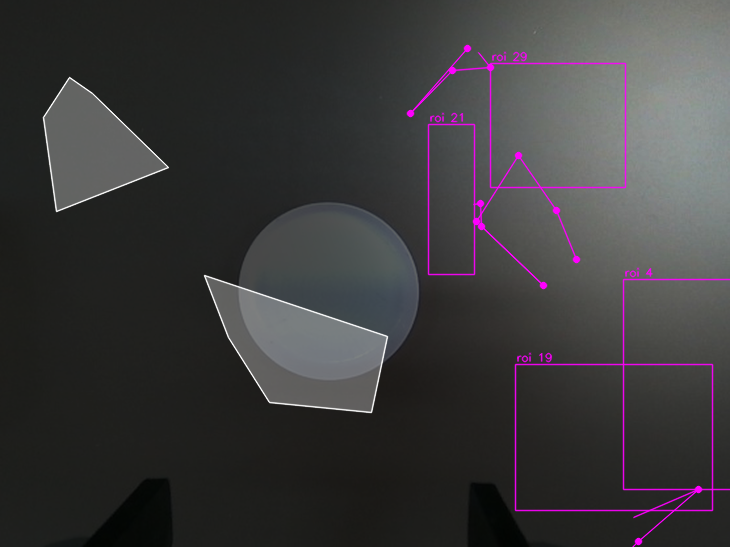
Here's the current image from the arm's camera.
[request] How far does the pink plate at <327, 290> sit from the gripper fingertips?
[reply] 0.379 m.
